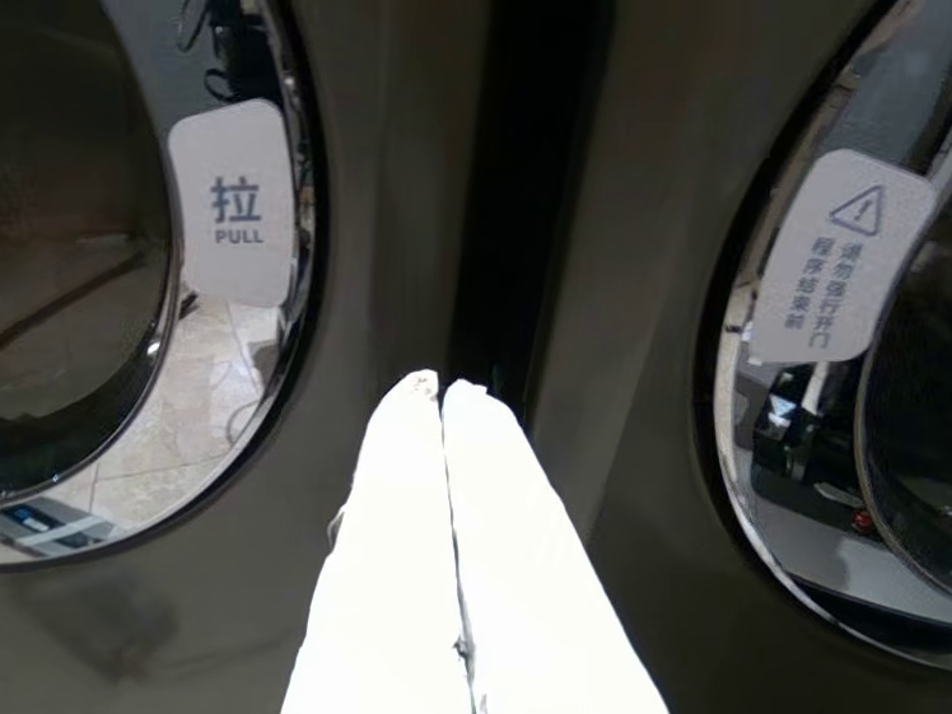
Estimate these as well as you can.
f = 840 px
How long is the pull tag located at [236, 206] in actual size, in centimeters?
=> 9.4 cm
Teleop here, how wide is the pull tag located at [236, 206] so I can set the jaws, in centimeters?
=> 5.3 cm
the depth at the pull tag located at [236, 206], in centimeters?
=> 38.3 cm
